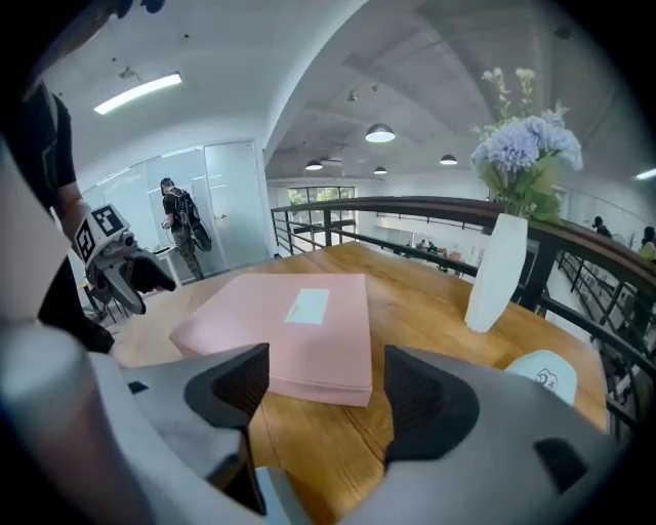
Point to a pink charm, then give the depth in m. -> This photo doesn't show any pink charm.
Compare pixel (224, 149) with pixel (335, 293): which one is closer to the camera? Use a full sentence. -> Between pixel (224, 149) and pixel (335, 293), the one that comes first in depth is pixel (335, 293).
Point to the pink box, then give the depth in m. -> (286, 324), 0.21 meters
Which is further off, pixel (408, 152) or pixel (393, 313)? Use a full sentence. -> Of pixel (408, 152) and pixel (393, 313), the one with the larger depth is pixel (408, 152).
